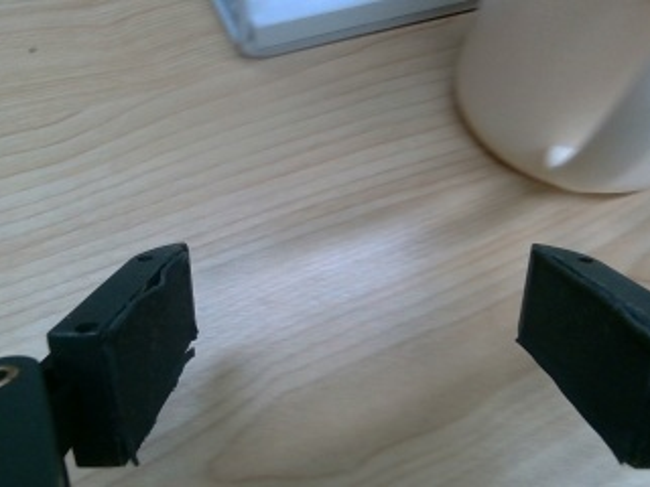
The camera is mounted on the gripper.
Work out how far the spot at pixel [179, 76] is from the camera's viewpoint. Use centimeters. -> 16.7
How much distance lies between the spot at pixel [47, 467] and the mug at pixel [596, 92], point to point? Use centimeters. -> 13.7
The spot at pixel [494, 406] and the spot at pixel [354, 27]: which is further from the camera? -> spot at pixel [354, 27]
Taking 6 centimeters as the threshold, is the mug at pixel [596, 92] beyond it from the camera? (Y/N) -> Y
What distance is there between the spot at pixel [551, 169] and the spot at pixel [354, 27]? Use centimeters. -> 9.6
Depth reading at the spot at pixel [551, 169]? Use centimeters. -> 13.8
